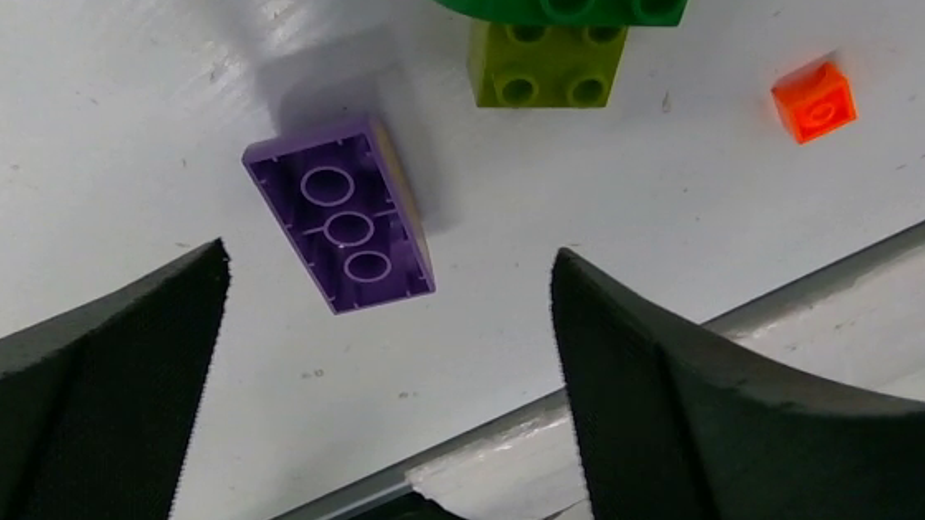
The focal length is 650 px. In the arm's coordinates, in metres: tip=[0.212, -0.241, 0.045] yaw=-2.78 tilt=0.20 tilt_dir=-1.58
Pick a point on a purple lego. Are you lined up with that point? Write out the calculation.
Purple lego: pixel (334, 189)
Spot straight below the gripper: (382, 191)
Offset right in the image ~ -0.012 m
Offset up in the image ~ 0.001 m
Image right, in the arm's axes = (cos(yaw), sin(yaw)) = (cos(-2.78), sin(-2.78)) = (-0.935, -0.354)
Image up, in the arm's axes = (-sin(yaw), cos(yaw)) = (0.354, -0.935)
Move = offset right * image right + offset up * image up = -0.012 * (-0.935, -0.354) + 0.001 * (0.354, -0.935) = (0.012, 0.003) m
New position = tip + move = (0.212, -0.241) + (0.012, 0.003) = (0.224, -0.238) m
Length of the move = sqrt(0.012**2 + 0.003**2) = 0.012 m
Lined up (within 0.02 m)? 0.012 < 0.02, so yes
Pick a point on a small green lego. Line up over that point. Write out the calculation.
Small green lego: pixel (521, 65)
Spot straight below the gripper: (382, 191)
Offset right in the image ~ 0.031 m
Offset up in the image ~ 0.037 m
Image right, in the arm's axes = (cos(yaw), sin(yaw)) = (cos(-2.78), sin(-2.78)) = (-0.935, -0.354)
Image up, in the arm's axes = (-sin(yaw), cos(yaw)) = (0.354, -0.935)
Move = offset right * image right + offset up * image up = 0.031 * (-0.935, -0.354) + 0.037 * (0.354, -0.935) = (-0.016, -0.046) m
New position = tip + move = (0.212, -0.241) + (-0.016, -0.046) = (0.196, -0.287) m
Length of the move = sqrt((-0.016)**2 + (-0.046)**2) = 0.049 m
Already lined up (within 0.02 m)? 0.049 >= 0.02, so no
